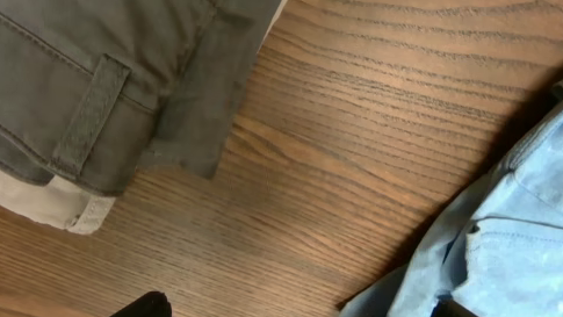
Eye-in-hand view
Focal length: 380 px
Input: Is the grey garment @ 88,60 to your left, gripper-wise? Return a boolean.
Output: True
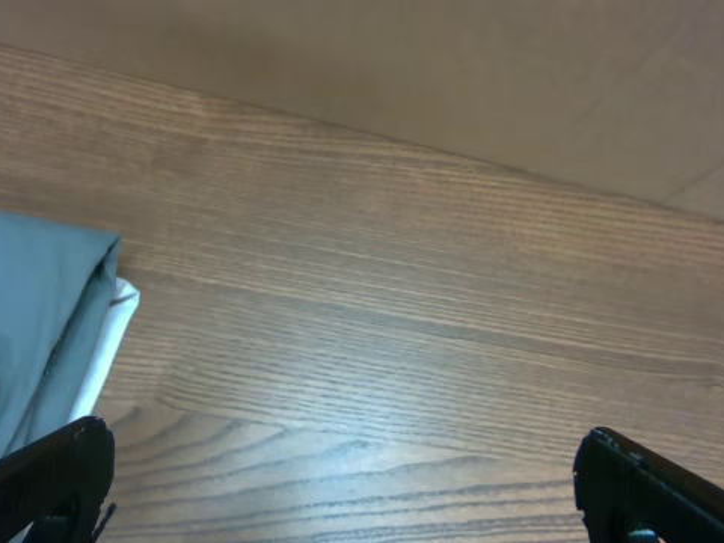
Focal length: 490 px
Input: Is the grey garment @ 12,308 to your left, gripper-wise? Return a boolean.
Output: True
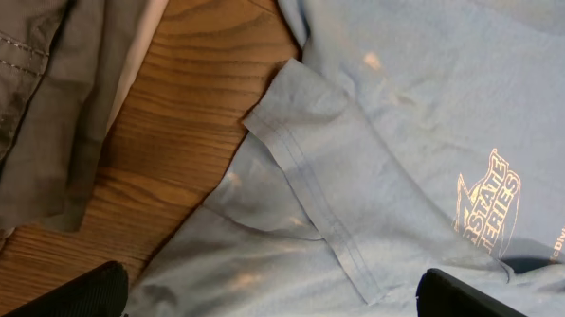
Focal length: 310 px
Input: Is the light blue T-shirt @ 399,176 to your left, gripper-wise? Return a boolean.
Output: False
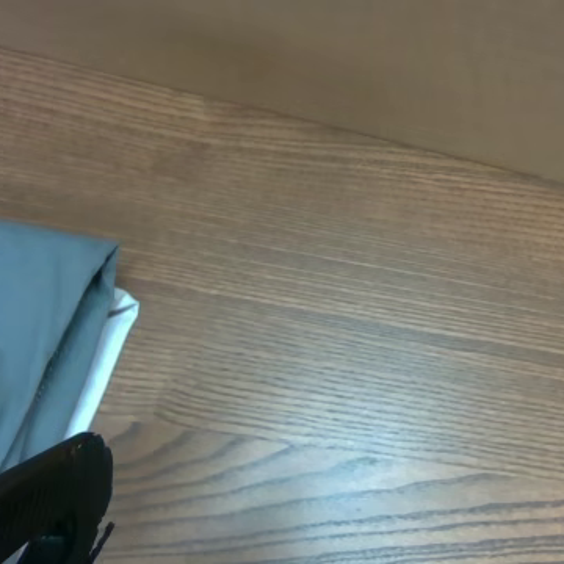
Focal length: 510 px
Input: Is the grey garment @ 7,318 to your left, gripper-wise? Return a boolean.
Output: True
